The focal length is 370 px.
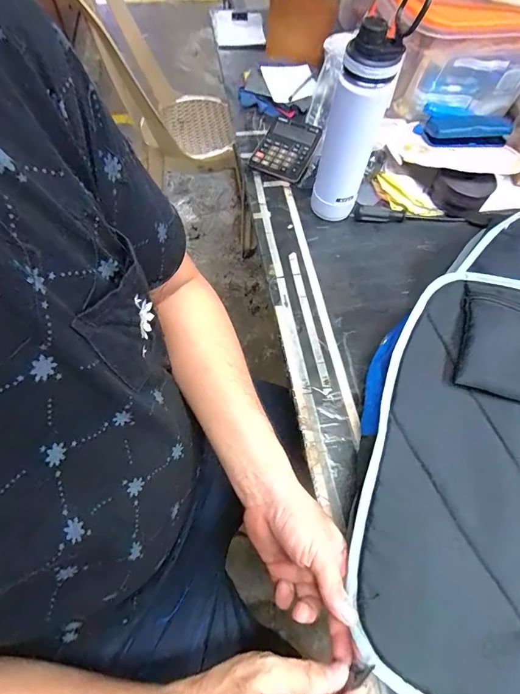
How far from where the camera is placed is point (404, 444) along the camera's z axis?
15.42 inches

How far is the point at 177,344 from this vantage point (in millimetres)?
404

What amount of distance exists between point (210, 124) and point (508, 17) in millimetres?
989

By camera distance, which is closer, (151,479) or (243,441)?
(151,479)

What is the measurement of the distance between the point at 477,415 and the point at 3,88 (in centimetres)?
47.6

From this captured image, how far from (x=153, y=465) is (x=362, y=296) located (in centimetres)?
40.5

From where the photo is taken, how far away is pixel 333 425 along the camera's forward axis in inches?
19.05

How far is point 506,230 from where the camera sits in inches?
20.91

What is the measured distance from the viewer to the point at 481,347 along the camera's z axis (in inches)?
16.52

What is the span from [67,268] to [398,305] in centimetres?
47.7

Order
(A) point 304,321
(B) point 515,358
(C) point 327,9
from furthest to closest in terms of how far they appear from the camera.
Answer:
(C) point 327,9
(A) point 304,321
(B) point 515,358

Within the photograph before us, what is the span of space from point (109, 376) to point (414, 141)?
748mm

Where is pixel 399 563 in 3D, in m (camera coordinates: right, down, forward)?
(0.130, 0.202, 0.345)

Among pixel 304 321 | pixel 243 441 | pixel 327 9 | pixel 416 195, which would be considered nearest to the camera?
pixel 243 441

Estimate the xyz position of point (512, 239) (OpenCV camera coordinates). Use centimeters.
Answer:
(36.1, -15.3, 53.0)

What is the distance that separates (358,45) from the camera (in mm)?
438

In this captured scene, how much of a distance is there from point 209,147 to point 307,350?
3.550 ft

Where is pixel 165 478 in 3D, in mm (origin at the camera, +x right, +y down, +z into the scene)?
(-89, 124, 349)

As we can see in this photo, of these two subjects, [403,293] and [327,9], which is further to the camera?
[327,9]

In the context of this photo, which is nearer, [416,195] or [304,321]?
[304,321]

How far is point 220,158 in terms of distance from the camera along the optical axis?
1.275m

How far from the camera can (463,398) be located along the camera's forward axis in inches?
16.31

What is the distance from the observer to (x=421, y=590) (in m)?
0.337
